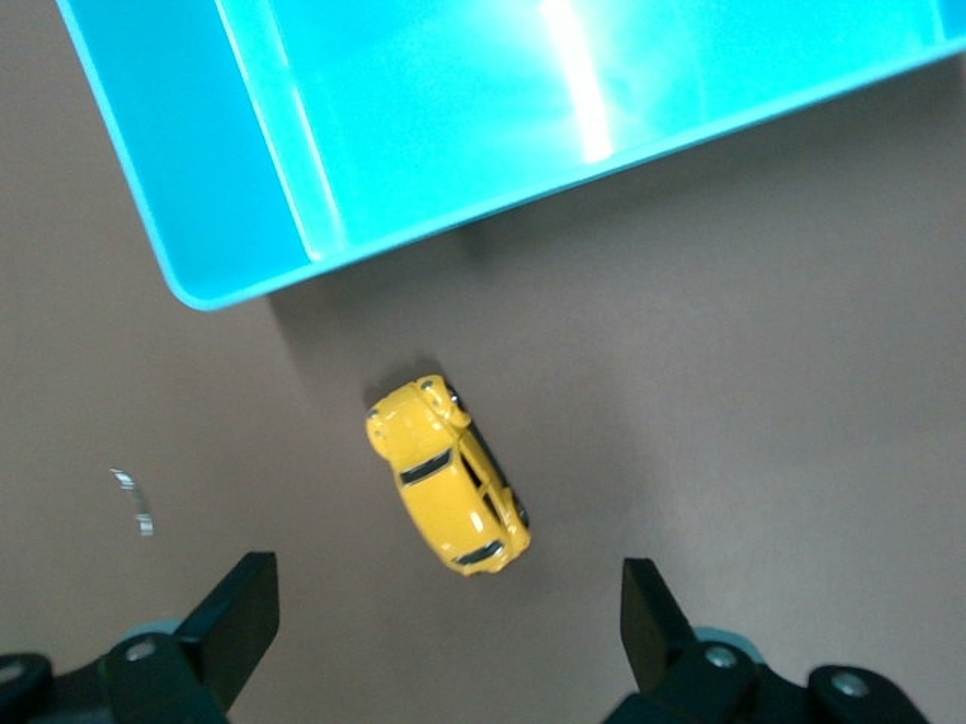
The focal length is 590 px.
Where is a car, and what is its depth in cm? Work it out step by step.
Position in the image: (449, 495)
Edge pixels: (396, 390), (500, 570)
Size in the image = √((500 − 396)² + (570 − 390)²) = 208 px
True size ≈ 10.4 cm
Distance from the camera = focal length × true size ÷ size in the image = 590 × 10.4 ÷ 208 = 29.5 cm
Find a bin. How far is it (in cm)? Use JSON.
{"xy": [228, 166], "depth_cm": 24.8}
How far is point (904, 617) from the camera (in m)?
0.297
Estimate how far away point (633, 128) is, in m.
0.267
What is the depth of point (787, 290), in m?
0.273
